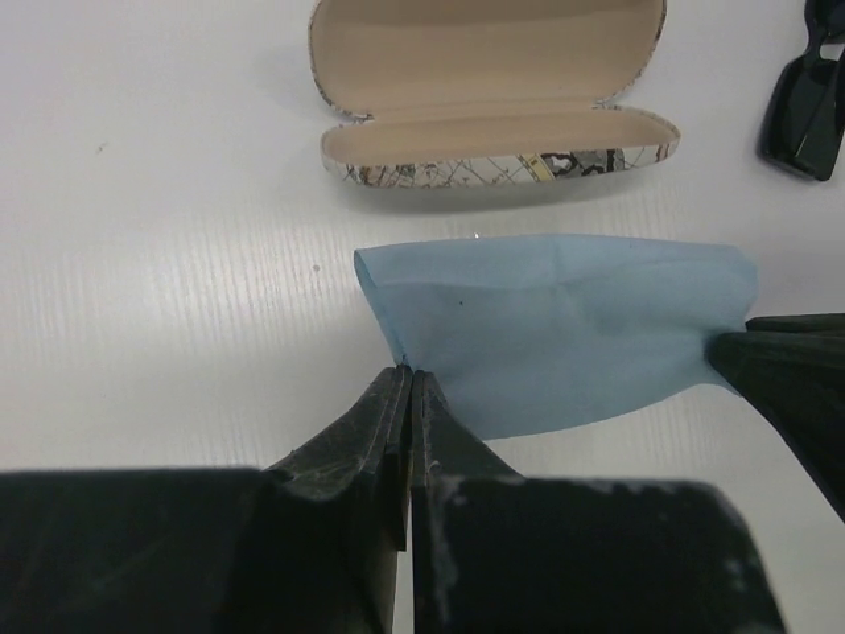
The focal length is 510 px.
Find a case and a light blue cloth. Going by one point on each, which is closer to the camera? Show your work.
Case: pixel (468, 93), depth ≈ 25.6 cm
Light blue cloth: pixel (544, 333), depth ≈ 15.7 cm
Depths: 15.7 < 25.6
Answer: light blue cloth
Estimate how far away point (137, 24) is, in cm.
23.8
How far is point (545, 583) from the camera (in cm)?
2.8
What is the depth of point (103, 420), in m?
0.239
